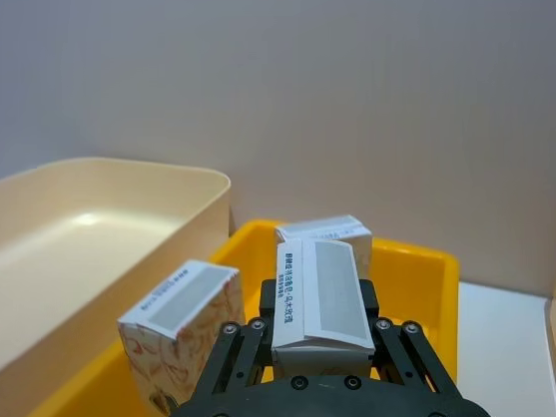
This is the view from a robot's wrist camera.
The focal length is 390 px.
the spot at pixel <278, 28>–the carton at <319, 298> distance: 0.296 metres
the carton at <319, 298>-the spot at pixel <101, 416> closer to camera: the carton at <319, 298>
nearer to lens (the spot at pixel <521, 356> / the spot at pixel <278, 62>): the spot at pixel <521, 356>
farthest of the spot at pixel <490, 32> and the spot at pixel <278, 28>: the spot at pixel <278, 28>
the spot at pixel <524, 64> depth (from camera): 0.301 metres
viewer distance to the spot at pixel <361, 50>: 0.343 metres
